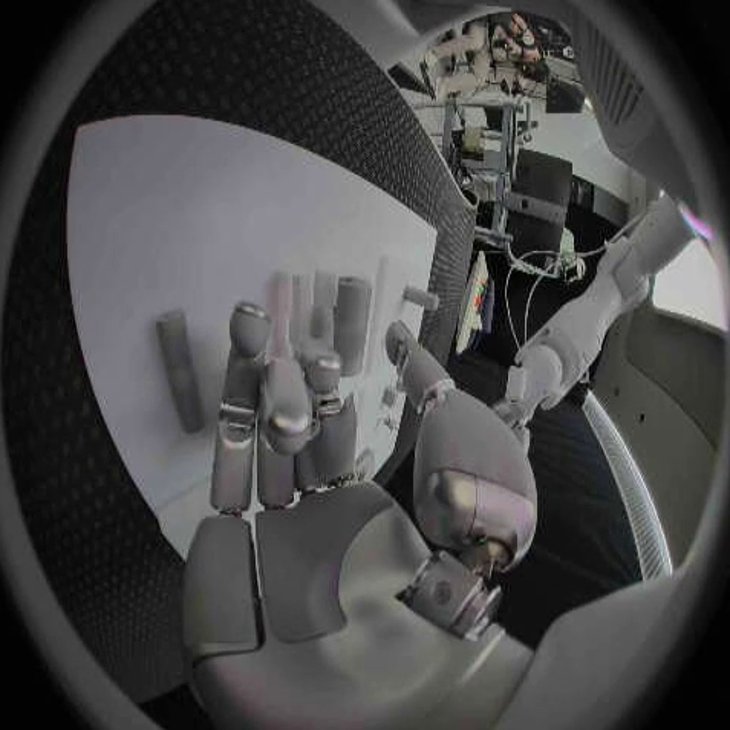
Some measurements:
Give the pixel coordinates of a grey bar.
<179, 374>

